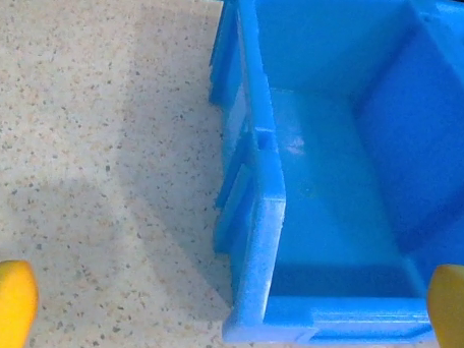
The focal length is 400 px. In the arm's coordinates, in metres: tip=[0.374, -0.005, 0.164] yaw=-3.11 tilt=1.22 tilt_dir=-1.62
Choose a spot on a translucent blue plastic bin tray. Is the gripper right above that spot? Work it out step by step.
Translucent blue plastic bin tray: pixel (386, 125)
Going straight down, the gripper lands: below the image
Error right in the image: about 0.153 m
Error up in the image: about 0.189 m
Image right, in the arm's axes = (cos(yaw), sin(yaw)) = (cos(-3.11), sin(-3.11)) = (-1.000, -0.032)
Image up, in the arm's axes = (-sin(yaw), cos(yaw)) = (0.032, -1.000)
Move = error right * image right + error up * image up = 0.153 * (-1.000, -0.032) + 0.189 * (0.032, -1.000) = (-0.147, -0.194) m
New position = tip + move = (0.374, -0.005) + (-0.147, -0.194) = (0.227, -0.199) m
Length of the move = sqrt((-0.147)^2 + (-0.194)^2) = 0.243 m
Lined up (within 0.02 m)? 0.243 >= 0.02, so no
